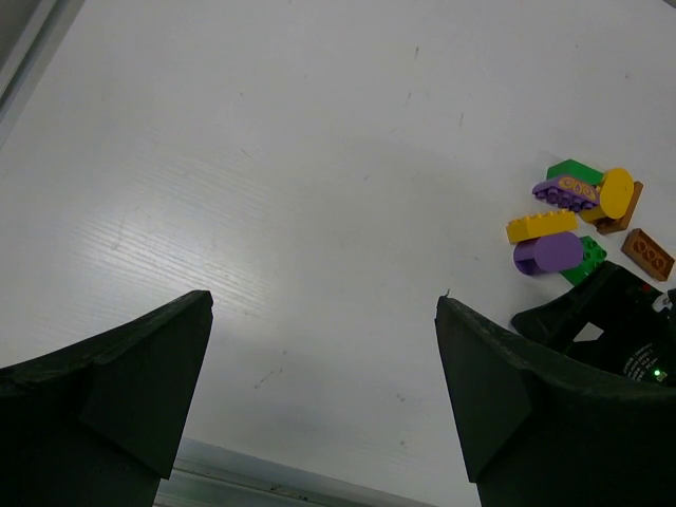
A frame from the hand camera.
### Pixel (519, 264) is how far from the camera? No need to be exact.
43 cm

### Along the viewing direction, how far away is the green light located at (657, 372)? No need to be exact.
29 cm

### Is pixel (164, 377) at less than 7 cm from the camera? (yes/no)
no

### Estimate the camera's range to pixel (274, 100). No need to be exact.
39 cm

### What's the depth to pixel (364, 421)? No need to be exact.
37 cm

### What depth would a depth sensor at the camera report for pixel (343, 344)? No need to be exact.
38 cm

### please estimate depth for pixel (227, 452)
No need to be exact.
34 cm

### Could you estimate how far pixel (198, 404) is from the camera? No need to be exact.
34 cm

